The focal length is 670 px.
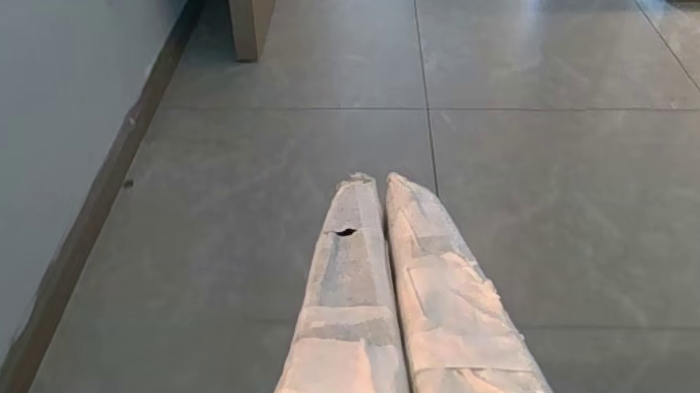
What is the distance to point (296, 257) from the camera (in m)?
1.098

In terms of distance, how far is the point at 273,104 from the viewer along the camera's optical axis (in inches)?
58.22

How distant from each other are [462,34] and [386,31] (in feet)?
0.626

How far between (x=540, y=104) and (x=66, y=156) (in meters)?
0.965

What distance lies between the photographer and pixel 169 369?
0.919 metres

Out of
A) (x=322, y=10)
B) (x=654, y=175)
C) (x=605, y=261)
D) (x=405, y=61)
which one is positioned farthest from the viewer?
(x=322, y=10)

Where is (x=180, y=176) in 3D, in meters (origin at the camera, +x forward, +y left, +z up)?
(1.272, 0.324, 0.035)

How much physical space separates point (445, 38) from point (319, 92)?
15.83 inches

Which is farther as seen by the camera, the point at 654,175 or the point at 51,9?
the point at 654,175

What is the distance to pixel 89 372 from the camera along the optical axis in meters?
0.914

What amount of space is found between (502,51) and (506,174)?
1.676 ft

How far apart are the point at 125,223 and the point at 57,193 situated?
0.580 feet

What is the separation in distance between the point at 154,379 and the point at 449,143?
0.740 metres

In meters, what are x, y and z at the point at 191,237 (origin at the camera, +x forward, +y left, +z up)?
(1.137, 0.271, -0.072)

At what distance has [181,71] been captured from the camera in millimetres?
1599

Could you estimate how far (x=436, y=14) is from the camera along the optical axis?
184.3 centimetres

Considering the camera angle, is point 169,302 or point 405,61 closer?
point 169,302

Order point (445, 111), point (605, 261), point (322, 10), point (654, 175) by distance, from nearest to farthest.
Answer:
1. point (605, 261)
2. point (654, 175)
3. point (445, 111)
4. point (322, 10)

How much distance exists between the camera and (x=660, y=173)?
128.1 cm

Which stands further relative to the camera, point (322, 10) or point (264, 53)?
point (322, 10)

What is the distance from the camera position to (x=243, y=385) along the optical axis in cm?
90.1

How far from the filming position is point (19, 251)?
887 millimetres

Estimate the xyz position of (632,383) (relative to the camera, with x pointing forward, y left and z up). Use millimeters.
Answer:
(907, -377, -252)
